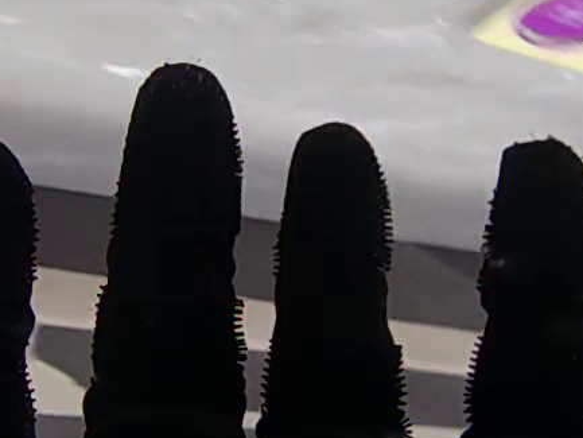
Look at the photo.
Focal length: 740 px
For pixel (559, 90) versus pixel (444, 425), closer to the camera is pixel (559, 90).
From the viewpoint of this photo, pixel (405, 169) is 19.1 inches away.
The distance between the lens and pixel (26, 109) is 16.2 inches.
